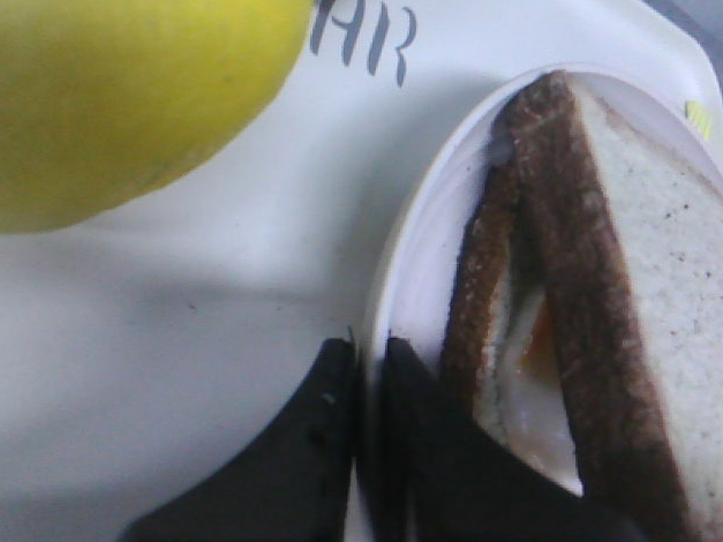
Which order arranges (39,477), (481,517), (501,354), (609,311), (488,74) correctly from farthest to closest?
(488,74) → (501,354) → (609,311) → (39,477) → (481,517)

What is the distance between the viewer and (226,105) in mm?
81

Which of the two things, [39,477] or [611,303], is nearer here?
[39,477]

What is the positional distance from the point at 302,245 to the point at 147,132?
0.241ft

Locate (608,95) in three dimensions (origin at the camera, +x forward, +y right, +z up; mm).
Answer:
(168, 74, 53)

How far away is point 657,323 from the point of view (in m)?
0.14

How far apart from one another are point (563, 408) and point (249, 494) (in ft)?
0.37

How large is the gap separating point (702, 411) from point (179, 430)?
0.12 meters

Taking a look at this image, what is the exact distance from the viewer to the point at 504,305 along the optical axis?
154 millimetres

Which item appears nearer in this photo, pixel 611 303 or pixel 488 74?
pixel 611 303

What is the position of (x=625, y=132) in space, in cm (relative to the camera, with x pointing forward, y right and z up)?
(16.1, 7.5, 4.0)

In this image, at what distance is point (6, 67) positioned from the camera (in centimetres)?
6.8

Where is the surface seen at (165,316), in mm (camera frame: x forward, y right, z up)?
(124, -43, -10)

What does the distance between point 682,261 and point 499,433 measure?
6.9 cm

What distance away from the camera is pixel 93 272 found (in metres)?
0.12

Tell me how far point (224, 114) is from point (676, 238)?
132mm

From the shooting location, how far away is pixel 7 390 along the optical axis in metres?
0.11

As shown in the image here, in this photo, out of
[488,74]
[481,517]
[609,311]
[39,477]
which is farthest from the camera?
[488,74]

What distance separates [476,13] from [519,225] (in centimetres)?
9.5

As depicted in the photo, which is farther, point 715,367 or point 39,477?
point 715,367

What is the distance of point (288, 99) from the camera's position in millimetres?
152

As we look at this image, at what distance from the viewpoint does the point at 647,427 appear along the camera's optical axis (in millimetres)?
124

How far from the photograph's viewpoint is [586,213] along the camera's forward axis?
141 mm
